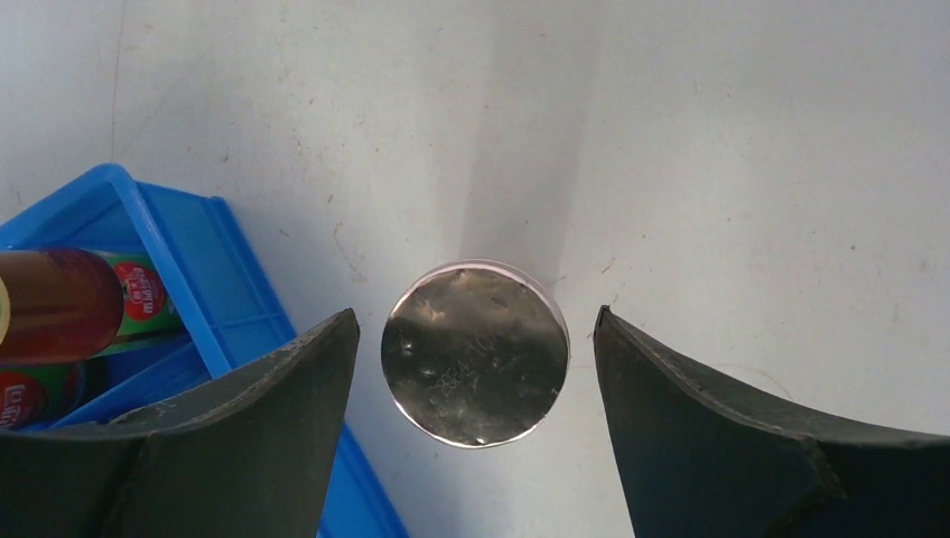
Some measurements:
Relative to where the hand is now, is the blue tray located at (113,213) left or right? Left
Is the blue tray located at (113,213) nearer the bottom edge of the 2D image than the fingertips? No
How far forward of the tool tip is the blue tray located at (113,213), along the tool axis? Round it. About 10 centimeters
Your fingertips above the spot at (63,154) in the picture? No
